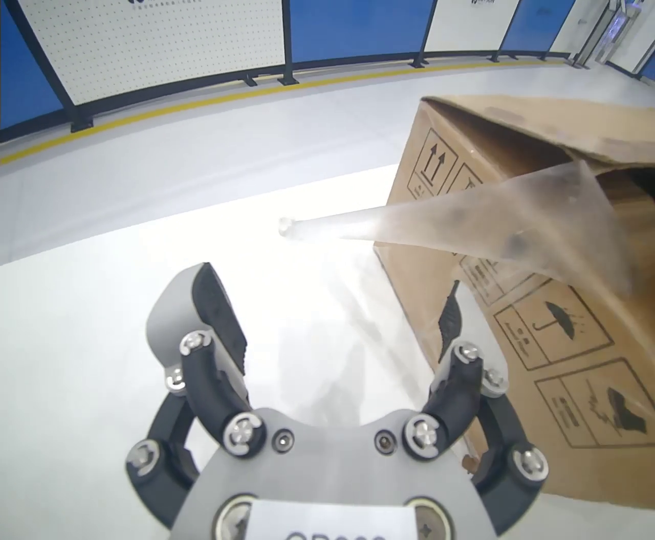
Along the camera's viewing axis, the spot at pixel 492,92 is 86.7 inches out.
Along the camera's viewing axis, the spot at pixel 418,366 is 8.7 inches out.
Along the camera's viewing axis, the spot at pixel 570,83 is 109.7 inches out.
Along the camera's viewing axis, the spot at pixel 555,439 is 4.4 inches out.
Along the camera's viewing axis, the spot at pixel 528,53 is 113.6 inches out.
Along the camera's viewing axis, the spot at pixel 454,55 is 96.8 inches out.
